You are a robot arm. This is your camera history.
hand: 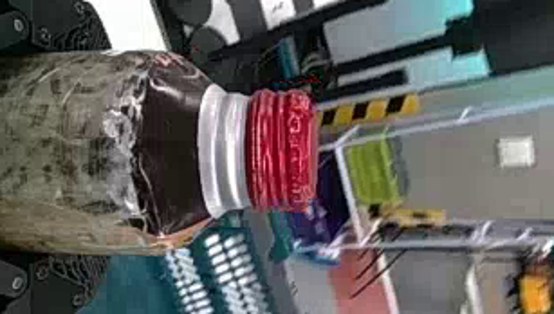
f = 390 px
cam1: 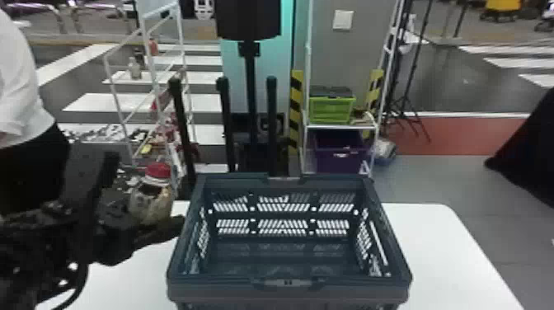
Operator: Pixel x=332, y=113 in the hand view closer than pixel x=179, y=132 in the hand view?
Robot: No
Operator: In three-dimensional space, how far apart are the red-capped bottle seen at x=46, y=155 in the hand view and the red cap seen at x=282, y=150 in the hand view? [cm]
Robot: 7.3 cm
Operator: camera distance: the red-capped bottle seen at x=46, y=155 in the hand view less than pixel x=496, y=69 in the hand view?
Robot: Yes
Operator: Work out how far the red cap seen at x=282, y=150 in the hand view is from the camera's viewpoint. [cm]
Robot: 12.5 cm
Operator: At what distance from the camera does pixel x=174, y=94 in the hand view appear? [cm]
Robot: 12.0 cm
